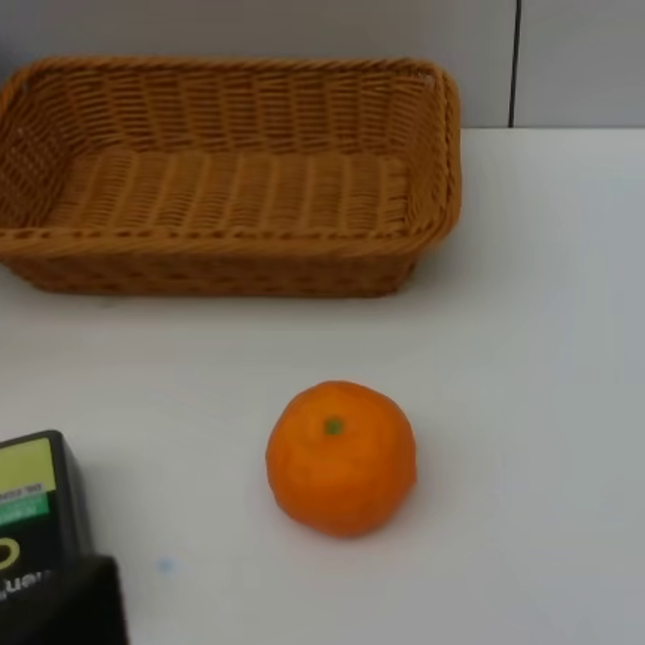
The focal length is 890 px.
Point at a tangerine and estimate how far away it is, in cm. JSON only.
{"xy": [343, 458], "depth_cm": 40.4}
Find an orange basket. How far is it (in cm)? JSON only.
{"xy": [201, 173], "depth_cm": 63.6}
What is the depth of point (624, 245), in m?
0.596
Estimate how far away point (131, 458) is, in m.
0.473
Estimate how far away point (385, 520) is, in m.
0.433
